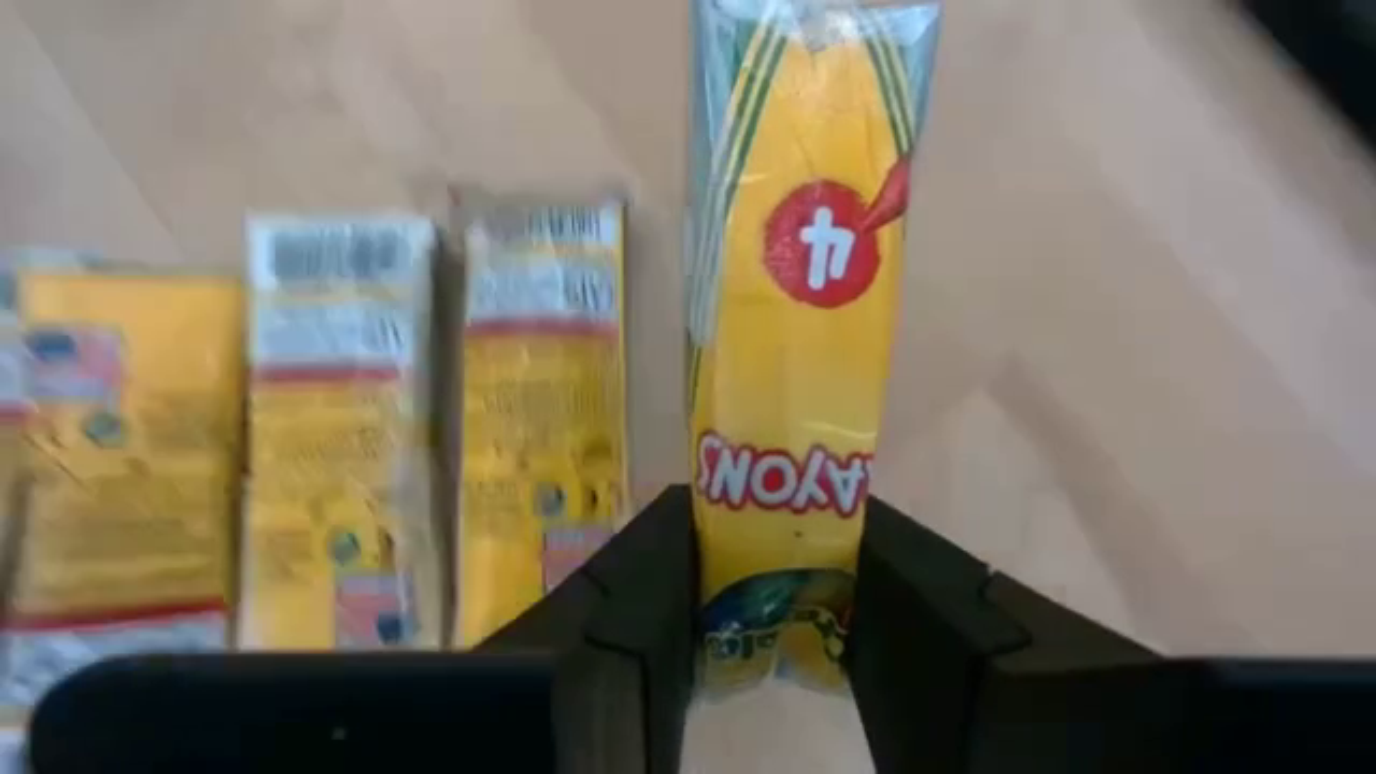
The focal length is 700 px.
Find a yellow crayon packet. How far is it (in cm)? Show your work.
Pixel: (542, 336)
Endpoints: (461, 423), (624, 423)
Span in the image = 624 - 461 = 163 px
Physical span ≈ 3.1 cm
Depth = focal length × physical span / span in the image = 700 × 3.1 / 163 = 13.3 cm
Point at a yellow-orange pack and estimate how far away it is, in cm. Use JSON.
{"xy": [813, 67], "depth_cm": 6.8}
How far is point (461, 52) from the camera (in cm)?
16.8
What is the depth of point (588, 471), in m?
0.131
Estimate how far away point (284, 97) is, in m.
0.164
